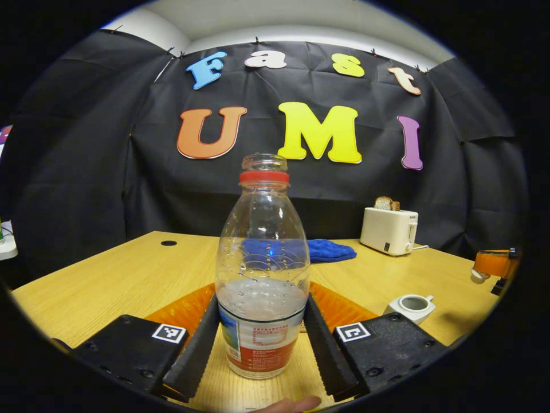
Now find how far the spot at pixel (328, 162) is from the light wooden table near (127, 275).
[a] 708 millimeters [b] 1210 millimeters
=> [a] 708 millimeters
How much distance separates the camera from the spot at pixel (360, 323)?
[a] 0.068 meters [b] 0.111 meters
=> [a] 0.068 meters
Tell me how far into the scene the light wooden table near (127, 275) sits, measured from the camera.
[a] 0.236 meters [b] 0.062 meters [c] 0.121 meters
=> [a] 0.236 meters
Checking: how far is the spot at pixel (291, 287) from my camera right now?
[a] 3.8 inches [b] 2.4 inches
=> [a] 3.8 inches
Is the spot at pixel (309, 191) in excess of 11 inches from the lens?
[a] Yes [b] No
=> [a] Yes
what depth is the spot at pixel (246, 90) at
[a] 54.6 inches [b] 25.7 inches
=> [b] 25.7 inches
